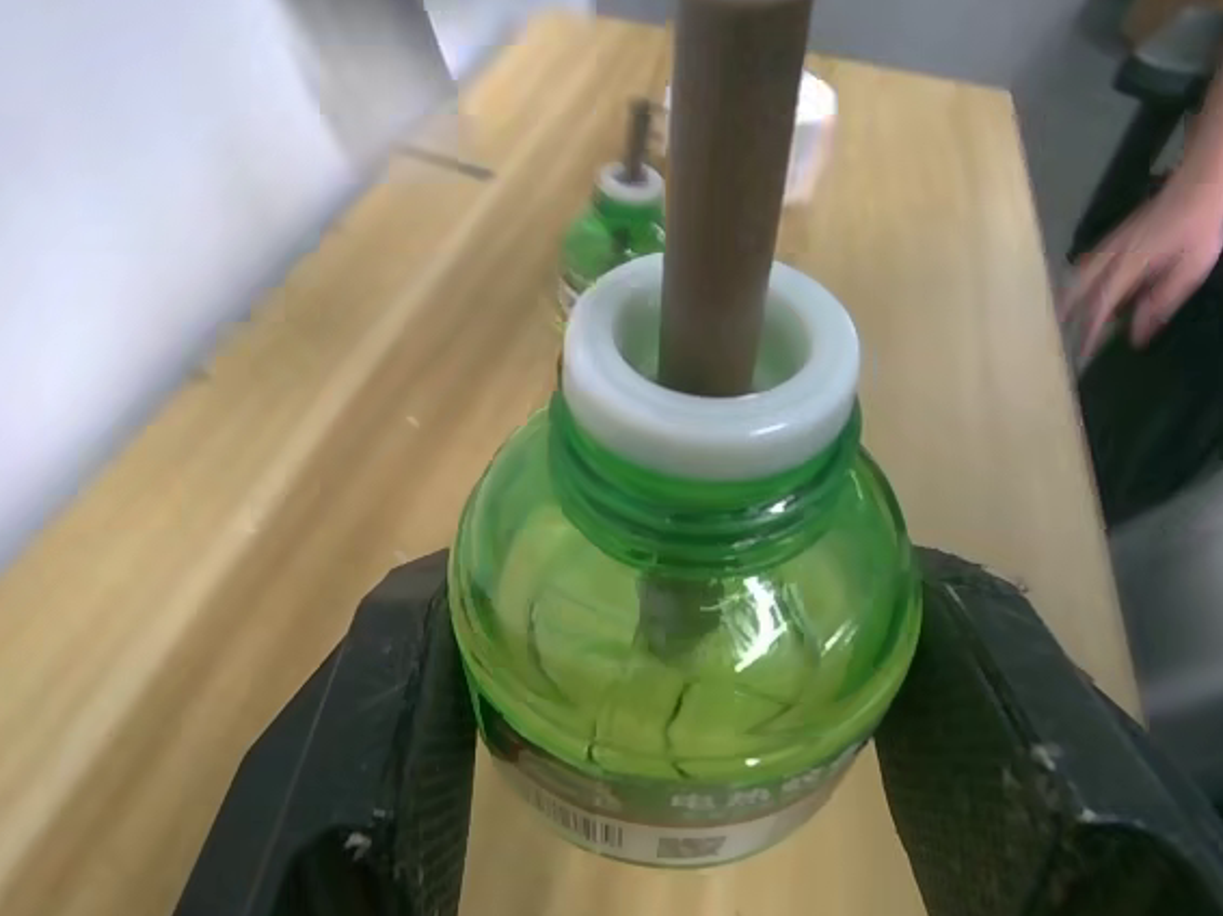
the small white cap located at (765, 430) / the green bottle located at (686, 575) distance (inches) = 0.5
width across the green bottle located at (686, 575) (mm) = 40
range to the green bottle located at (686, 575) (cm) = 6.5
